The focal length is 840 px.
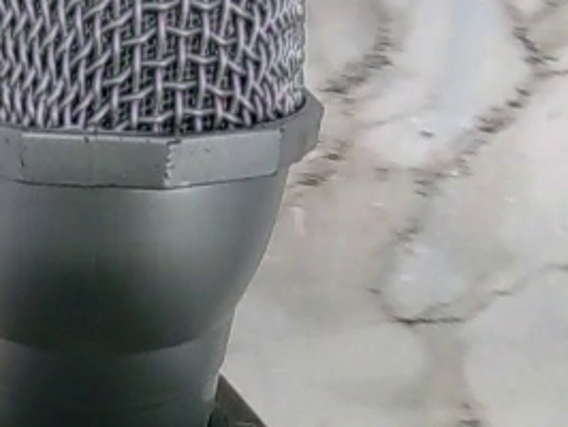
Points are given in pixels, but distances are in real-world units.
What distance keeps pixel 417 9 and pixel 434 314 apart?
0.223ft

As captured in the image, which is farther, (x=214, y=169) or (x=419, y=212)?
(x=419, y=212)

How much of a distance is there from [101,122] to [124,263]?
0.014 metres

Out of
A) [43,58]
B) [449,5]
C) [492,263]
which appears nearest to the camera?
[43,58]

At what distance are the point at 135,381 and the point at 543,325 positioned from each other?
0.144m

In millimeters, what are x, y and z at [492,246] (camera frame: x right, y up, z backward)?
(45, -8, -198)

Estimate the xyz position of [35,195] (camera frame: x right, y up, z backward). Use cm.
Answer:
(-2.4, 0.2, -7.8)

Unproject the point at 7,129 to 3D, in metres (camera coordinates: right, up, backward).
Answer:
(-0.026, 0.008, -0.075)

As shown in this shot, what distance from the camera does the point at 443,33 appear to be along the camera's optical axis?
176mm

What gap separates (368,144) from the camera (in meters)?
0.177

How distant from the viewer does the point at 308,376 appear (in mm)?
190

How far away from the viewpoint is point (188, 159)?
0.255 ft

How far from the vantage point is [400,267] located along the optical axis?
0.624 feet

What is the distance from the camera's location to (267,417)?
0.190 m

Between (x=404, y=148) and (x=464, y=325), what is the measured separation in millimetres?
48

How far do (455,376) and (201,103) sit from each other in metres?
0.145

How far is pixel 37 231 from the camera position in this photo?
0.261 ft

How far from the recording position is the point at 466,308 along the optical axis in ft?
0.659

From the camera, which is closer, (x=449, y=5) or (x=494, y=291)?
(x=449, y=5)

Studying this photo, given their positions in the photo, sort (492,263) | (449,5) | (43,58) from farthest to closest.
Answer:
(492,263) > (449,5) > (43,58)

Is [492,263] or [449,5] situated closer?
[449,5]

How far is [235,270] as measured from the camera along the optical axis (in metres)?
0.089
